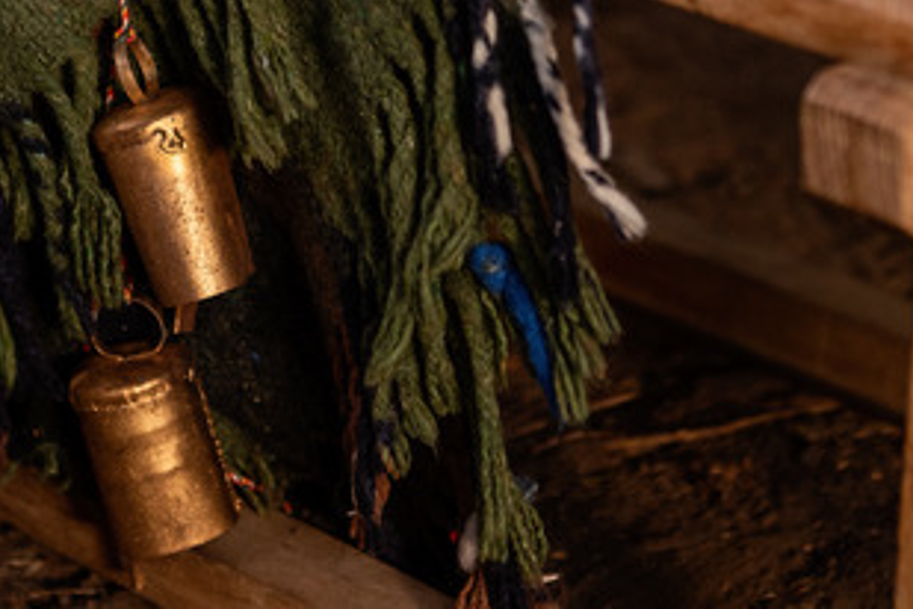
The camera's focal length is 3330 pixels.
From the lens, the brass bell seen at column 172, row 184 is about 111 cm away.
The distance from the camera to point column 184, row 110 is 110 cm.
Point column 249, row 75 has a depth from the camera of 108 cm.
